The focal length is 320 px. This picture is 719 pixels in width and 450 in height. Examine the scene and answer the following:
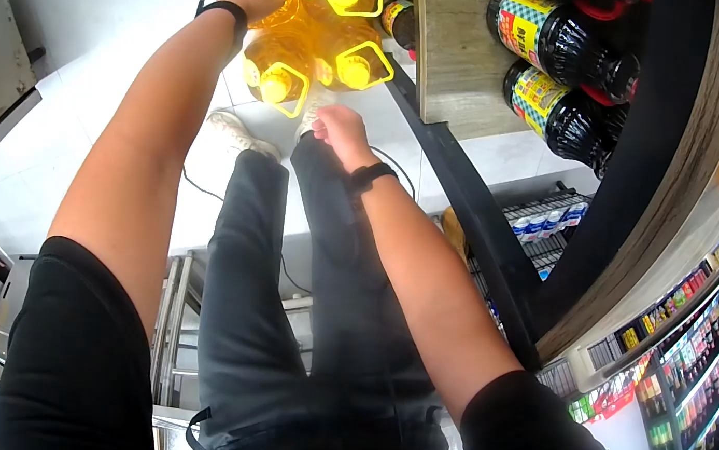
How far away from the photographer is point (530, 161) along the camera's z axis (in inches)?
51.06

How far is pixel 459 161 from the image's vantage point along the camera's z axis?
1.341ft

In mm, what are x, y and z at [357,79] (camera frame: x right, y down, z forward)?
(-1, -261, 534)

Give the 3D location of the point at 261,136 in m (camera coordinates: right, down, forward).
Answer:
(-0.330, -0.294, 1.004)

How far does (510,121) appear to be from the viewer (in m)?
0.497

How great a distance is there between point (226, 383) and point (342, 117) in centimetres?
44.5

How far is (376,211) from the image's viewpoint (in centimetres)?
40.3

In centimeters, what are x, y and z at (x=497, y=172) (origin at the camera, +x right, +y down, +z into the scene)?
(58.5, -20.4, 124.1)

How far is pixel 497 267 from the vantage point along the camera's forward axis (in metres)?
0.300

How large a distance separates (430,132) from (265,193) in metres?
0.457

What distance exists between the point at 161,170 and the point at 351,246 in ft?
1.044

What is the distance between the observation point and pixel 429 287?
0.335m

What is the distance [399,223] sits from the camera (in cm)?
37.8

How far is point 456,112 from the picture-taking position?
462mm

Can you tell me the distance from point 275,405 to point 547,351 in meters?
0.355

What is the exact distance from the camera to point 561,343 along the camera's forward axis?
19.8 centimetres

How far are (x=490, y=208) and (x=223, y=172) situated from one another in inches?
33.89
